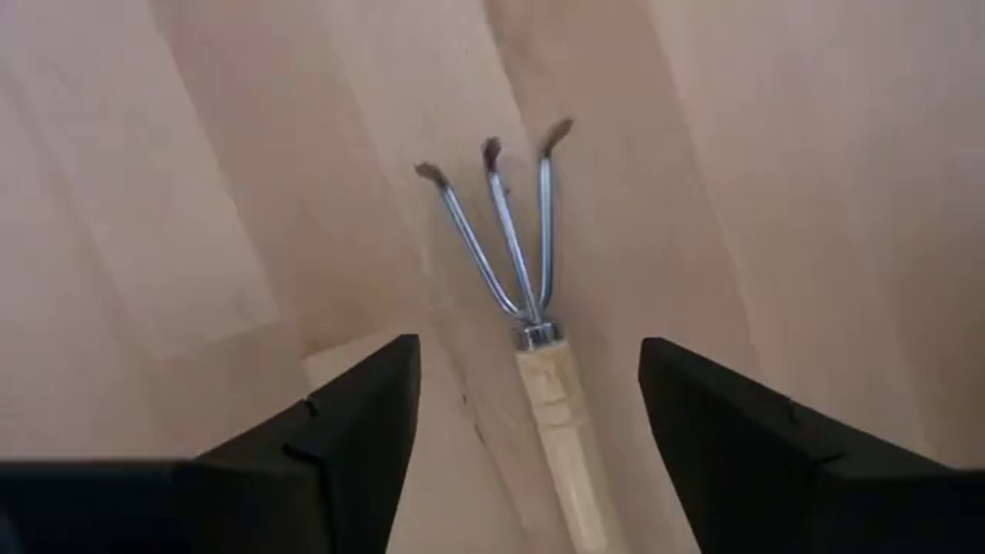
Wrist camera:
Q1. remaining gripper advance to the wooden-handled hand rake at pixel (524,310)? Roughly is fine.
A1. The wooden-handled hand rake at pixel (524,310) is 5cm ahead.

